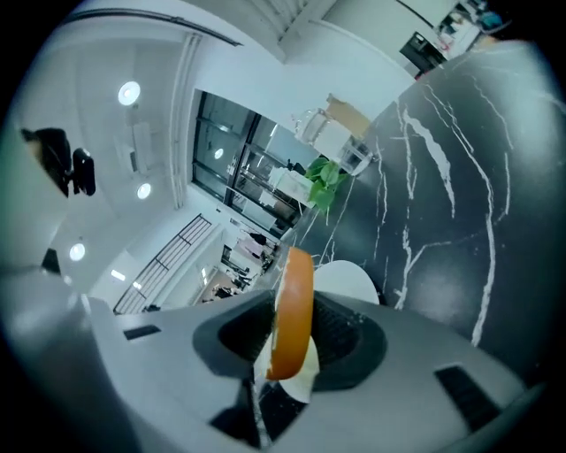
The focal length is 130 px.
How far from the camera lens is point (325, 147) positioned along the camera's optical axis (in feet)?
0.882

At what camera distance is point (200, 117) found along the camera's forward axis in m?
3.010

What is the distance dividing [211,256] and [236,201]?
2.545 meters

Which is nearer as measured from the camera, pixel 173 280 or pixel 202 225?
pixel 173 280

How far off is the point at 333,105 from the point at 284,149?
157.7 cm

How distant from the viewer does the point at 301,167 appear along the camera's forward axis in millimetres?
2160

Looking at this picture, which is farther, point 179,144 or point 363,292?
point 179,144

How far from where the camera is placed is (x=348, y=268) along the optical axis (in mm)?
134

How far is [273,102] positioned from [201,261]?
17.785 ft

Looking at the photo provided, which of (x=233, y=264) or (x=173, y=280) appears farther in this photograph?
(x=233, y=264)

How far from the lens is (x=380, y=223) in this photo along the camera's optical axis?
139 mm

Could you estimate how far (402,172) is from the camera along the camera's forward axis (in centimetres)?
13.9

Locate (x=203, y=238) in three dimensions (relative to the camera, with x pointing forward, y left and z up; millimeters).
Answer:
(4517, 3033, -502)

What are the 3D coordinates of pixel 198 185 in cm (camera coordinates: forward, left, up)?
(452.2, 334.5, 151.9)

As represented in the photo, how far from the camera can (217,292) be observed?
4.501m

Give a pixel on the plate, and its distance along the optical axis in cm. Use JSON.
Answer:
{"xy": [351, 281], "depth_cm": 11.9}

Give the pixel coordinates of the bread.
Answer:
[289,344]

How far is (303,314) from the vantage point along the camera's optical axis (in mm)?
76

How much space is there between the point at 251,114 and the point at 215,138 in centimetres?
153.8
